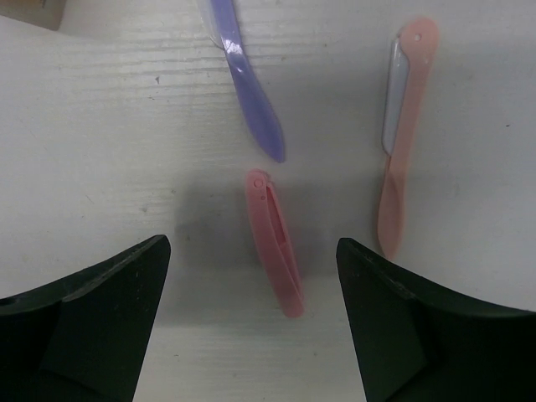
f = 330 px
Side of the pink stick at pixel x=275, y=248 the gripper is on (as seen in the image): left
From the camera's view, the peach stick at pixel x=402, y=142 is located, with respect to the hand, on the right.
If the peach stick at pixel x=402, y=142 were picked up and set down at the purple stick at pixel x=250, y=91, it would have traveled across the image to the left.
